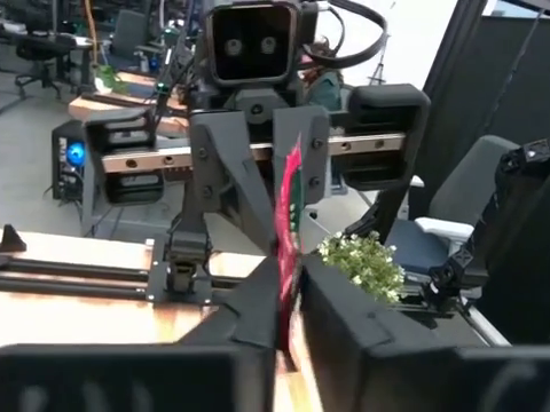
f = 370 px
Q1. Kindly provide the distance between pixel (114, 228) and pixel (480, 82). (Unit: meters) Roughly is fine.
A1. 2.6

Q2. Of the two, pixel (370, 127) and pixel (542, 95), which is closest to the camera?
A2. pixel (370, 127)

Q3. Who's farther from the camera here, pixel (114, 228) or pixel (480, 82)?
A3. pixel (480, 82)

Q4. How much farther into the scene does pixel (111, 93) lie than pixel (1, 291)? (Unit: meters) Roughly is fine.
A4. 1.3

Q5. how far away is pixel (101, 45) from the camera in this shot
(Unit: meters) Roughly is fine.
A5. 3.4

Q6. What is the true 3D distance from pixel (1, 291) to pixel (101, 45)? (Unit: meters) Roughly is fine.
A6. 3.4

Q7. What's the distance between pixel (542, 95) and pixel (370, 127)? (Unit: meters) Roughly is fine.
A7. 2.5

